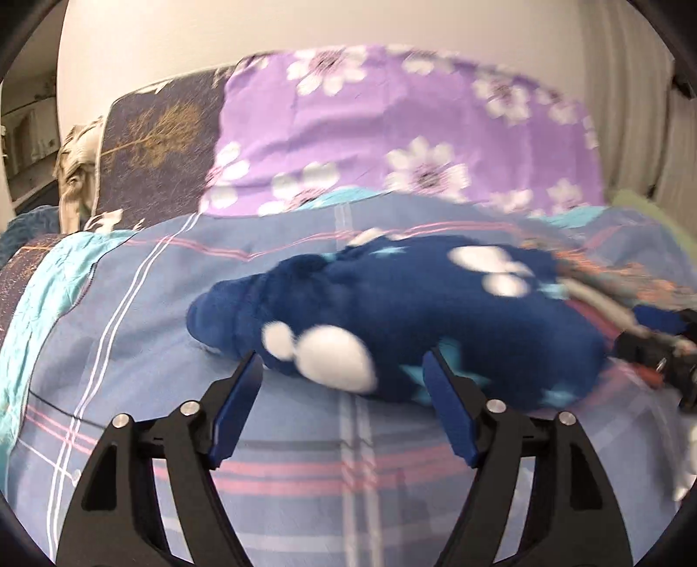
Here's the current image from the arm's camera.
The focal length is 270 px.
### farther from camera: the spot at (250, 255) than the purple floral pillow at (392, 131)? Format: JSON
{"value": false}

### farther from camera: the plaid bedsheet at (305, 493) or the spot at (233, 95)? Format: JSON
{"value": "spot at (233, 95)"}

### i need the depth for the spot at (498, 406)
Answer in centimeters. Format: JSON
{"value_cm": 7.1}

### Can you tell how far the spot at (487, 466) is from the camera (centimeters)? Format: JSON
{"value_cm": 4.9}

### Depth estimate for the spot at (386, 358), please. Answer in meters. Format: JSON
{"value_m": 0.164}

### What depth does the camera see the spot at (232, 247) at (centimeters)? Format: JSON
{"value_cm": 40.2}

